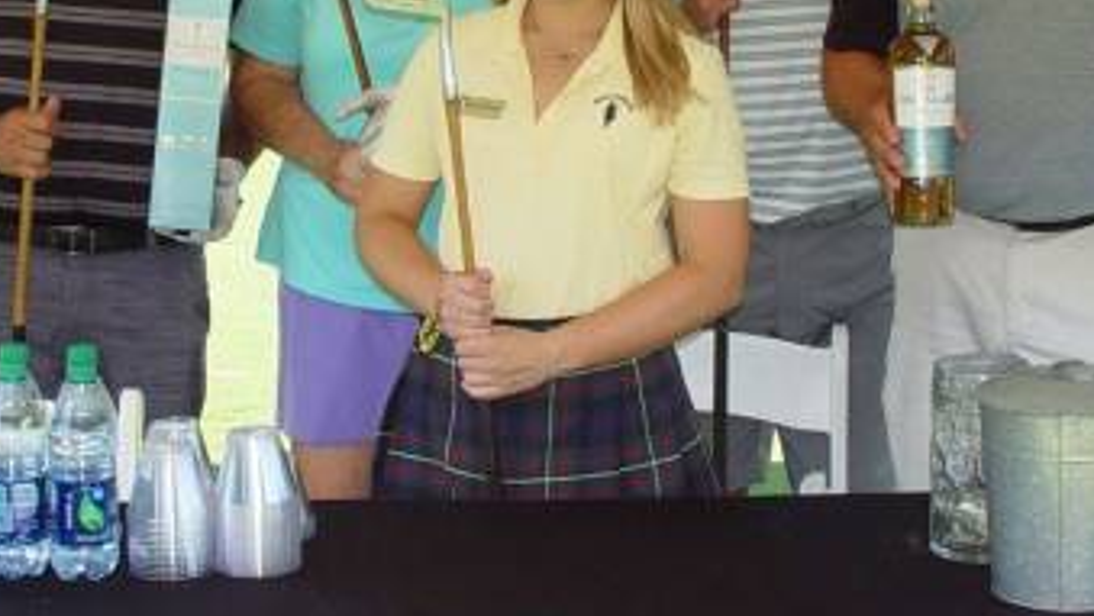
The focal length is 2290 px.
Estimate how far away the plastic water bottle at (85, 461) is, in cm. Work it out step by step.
Edge pixels: (81, 341), (89, 581)
Physical size ≈ 22.6 cm
Size in the image = √((89 - 81)² + (581 - 341)²) = 240 px
Distance = focal length · physical size / size in the image = 2290 · 22.6 / 240 = 215.6 cm
